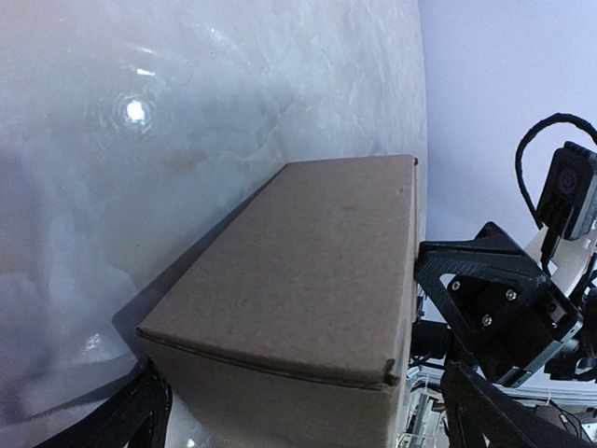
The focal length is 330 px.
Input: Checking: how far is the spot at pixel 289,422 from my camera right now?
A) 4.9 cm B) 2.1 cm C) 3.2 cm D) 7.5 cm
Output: D
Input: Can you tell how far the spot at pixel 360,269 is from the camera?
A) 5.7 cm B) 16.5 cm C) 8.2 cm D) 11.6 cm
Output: C
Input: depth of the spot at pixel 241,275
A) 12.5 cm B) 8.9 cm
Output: B
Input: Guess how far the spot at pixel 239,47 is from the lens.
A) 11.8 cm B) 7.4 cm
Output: A
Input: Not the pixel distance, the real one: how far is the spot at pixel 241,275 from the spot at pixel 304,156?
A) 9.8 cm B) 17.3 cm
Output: A
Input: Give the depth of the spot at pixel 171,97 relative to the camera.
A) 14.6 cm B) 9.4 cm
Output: B
